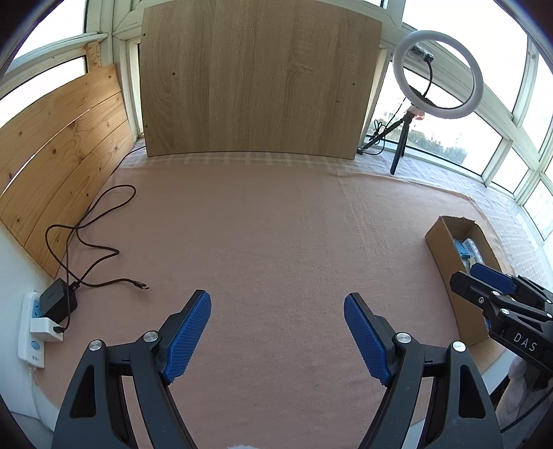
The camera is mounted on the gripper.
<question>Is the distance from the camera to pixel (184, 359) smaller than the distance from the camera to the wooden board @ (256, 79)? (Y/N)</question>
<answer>Y</answer>
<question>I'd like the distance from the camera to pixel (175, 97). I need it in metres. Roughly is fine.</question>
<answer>0.36 metres or so.</answer>
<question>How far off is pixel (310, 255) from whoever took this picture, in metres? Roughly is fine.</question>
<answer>It's about 0.32 metres away.</answer>
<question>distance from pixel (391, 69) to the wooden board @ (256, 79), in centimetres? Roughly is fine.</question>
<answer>Looks like 40 centimetres.</answer>
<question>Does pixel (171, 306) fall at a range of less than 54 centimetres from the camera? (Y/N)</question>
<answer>Y</answer>
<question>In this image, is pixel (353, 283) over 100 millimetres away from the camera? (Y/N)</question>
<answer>Y</answer>
